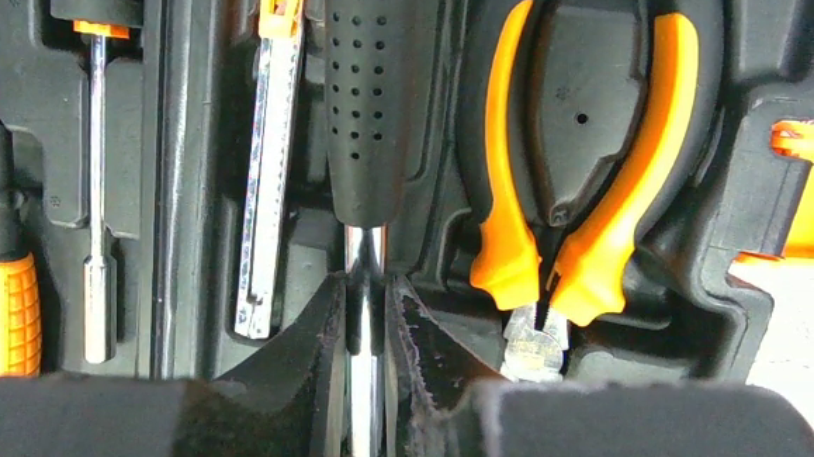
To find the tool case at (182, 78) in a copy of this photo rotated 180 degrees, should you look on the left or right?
right
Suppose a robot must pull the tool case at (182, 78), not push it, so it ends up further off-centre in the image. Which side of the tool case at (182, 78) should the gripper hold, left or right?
left
